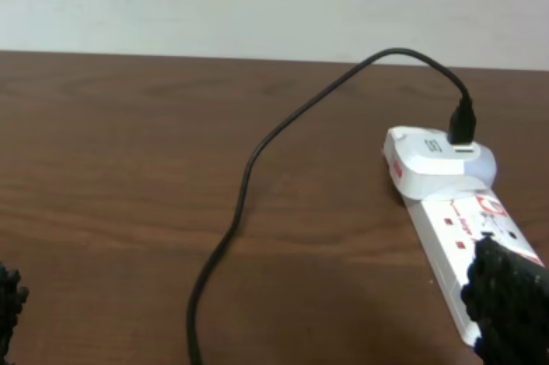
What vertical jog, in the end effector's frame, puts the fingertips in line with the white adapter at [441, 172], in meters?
0.09m down.
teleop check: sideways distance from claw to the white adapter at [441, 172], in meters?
0.15m right.
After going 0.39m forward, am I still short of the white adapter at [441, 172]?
No.
